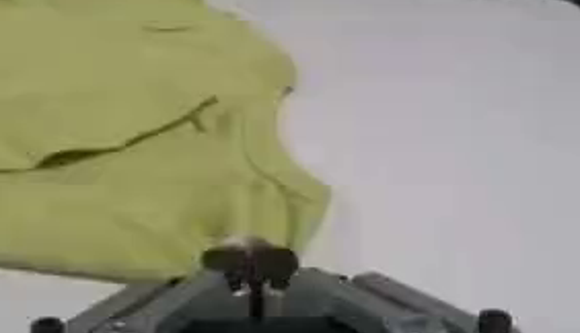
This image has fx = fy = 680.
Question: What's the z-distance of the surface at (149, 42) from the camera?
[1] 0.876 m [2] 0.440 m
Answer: [2]

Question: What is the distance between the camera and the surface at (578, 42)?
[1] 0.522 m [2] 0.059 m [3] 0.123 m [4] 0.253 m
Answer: [1]

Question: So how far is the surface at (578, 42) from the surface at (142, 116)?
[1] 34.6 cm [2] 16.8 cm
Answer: [1]

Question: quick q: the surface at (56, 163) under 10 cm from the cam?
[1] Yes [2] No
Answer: [2]

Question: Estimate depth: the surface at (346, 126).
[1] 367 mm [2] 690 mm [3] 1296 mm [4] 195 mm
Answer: [1]

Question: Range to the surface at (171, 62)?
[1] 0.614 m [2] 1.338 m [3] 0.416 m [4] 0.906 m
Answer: [3]

